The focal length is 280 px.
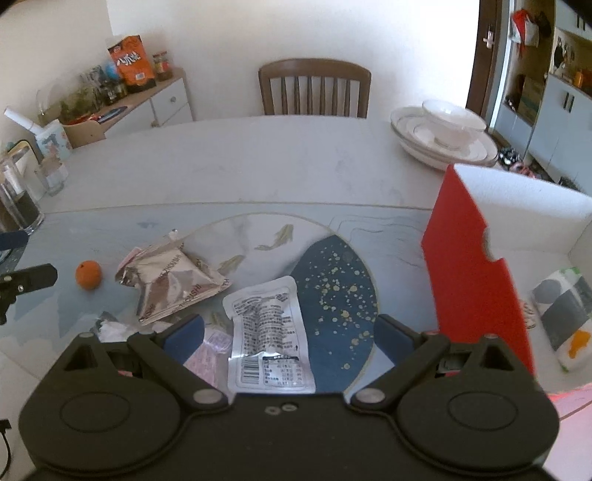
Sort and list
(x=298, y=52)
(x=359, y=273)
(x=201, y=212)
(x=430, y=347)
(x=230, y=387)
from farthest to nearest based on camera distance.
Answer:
1. (x=298, y=52)
2. (x=201, y=212)
3. (x=359, y=273)
4. (x=230, y=387)
5. (x=430, y=347)

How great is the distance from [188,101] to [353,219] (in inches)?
44.19

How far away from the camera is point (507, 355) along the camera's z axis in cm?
6.3

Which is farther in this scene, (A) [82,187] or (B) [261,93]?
(B) [261,93]

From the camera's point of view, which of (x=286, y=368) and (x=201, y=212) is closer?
(x=286, y=368)

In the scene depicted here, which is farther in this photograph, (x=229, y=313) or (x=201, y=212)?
(x=201, y=212)

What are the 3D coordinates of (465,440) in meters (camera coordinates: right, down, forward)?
(0.034, 0.037, 0.036)

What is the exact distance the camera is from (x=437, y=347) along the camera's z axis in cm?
7.4

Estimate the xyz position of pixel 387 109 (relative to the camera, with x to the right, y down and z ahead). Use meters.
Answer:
(0.400, -0.606, 1.003)

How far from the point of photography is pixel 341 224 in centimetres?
30.8

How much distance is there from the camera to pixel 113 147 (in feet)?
1.720

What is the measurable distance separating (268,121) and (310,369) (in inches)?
18.33

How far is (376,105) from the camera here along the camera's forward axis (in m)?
0.998

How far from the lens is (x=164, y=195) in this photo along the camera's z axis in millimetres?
375

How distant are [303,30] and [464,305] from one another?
42.42 inches

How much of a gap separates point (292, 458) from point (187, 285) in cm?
22.3

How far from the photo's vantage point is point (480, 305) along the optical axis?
0.153m

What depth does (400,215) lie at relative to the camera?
0.314m

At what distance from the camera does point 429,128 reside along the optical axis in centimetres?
36.7

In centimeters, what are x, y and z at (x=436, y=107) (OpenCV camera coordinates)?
(23.3, -23.5, 35.5)

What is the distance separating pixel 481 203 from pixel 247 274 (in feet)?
0.819

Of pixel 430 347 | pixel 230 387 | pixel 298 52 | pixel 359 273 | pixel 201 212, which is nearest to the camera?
pixel 430 347

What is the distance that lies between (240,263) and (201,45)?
1.075m
